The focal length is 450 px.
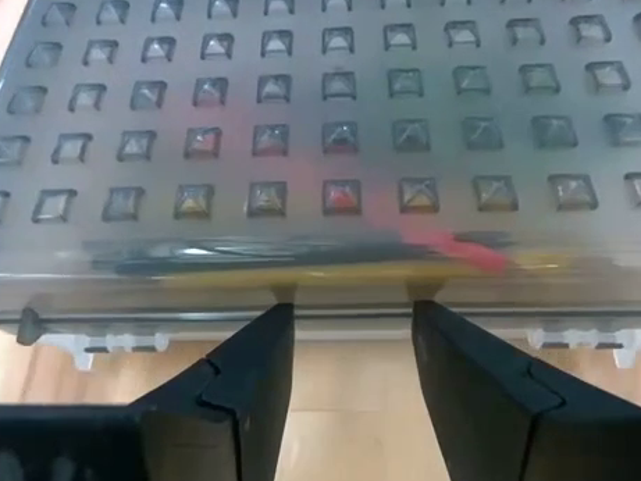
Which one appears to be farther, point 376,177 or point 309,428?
point 309,428

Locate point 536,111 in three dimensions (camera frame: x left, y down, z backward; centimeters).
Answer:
(-5.6, -3.3, -11.7)

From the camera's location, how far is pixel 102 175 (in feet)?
0.37

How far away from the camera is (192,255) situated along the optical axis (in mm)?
102

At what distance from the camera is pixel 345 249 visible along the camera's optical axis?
0.10 m

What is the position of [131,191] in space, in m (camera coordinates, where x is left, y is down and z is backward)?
(0.047, -0.012, -0.110)

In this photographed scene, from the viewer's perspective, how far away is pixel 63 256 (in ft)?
0.34

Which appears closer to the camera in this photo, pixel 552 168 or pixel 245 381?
pixel 245 381

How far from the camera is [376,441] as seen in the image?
0.14 meters

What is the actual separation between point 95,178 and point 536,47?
12.5 cm

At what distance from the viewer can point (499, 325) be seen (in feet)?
0.39

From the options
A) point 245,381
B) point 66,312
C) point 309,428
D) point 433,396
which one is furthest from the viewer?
point 309,428

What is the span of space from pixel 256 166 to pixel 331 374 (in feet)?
0.24

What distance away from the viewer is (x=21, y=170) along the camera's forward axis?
11.4 centimetres

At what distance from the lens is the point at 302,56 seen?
0.13 metres

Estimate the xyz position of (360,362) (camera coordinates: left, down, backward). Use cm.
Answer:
(-1.3, 4.0, -14.9)

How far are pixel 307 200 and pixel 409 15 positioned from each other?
7.0 cm

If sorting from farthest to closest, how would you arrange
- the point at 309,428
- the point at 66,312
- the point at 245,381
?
the point at 309,428 > the point at 66,312 > the point at 245,381

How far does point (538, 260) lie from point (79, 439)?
95mm

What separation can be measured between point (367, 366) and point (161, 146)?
9.3cm

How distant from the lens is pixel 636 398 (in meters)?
0.14

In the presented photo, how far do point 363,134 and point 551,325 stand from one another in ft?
0.23

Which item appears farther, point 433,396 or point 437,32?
point 437,32
